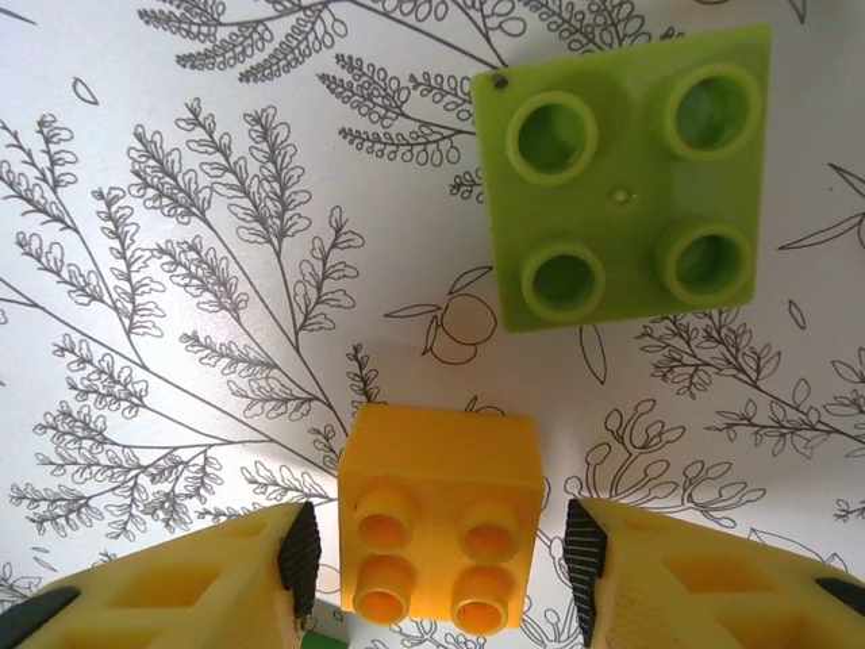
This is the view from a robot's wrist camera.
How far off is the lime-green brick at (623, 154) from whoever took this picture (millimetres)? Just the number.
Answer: 58
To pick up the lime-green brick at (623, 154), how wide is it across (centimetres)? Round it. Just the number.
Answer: 3
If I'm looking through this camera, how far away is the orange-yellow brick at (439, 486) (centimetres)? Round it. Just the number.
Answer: 8
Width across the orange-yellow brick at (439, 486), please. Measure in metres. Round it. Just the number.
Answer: 0.03
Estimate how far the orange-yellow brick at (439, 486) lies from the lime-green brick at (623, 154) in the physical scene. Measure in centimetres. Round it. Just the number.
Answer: 5
